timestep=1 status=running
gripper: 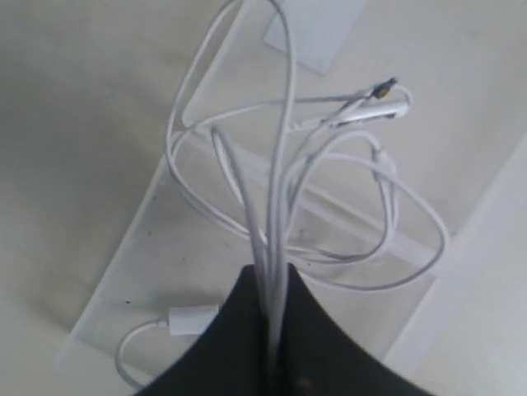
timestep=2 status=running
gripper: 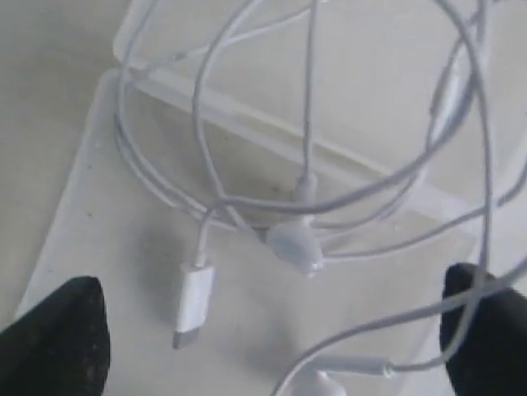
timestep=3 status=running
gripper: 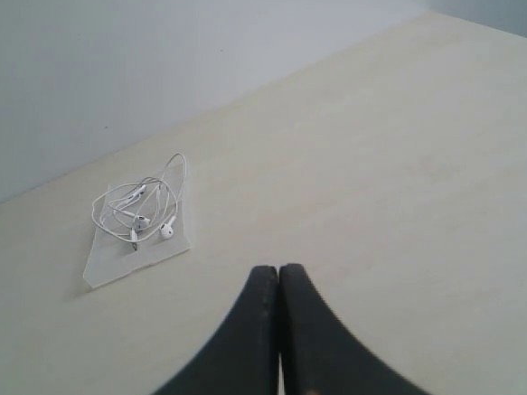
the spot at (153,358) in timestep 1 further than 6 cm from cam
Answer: Yep
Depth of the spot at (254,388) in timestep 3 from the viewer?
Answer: The depth at the spot at (254,388) in timestep 3 is 6.7 cm.
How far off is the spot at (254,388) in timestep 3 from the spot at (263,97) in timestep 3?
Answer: The real-world distance between the spot at (263,97) in timestep 3 and the spot at (254,388) in timestep 3 is approximately 63.4 cm.
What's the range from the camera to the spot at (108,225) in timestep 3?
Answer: From the lens, the spot at (108,225) in timestep 3 is about 53.3 cm away.
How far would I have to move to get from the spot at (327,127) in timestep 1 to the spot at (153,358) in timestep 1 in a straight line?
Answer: The distance separating the spot at (327,127) in timestep 1 and the spot at (153,358) in timestep 1 is roughly 11.0 cm.
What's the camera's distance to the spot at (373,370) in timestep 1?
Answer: From where the picture was taken, the spot at (373,370) in timestep 1 is about 6.7 cm away.
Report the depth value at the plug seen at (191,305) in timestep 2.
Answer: The plug seen at (191,305) in timestep 2 sits 16.2 cm from the camera.
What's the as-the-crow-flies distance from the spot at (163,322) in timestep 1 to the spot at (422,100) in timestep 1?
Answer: In the real scene, the spot at (163,322) in timestep 1 and the spot at (422,100) in timestep 1 are separated by 12.5 cm, point to point.
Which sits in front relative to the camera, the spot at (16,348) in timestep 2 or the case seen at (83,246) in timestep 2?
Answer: Looking at the spot at (16,348) in timestep 2 and the case seen at (83,246) in timestep 2, what sits nearer the lens is the spot at (16,348) in timestep 2.
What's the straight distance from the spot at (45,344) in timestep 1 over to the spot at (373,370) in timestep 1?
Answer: As the crow flies, the spot at (45,344) in timestep 1 to the spot at (373,370) in timestep 1 is 14.1 cm.
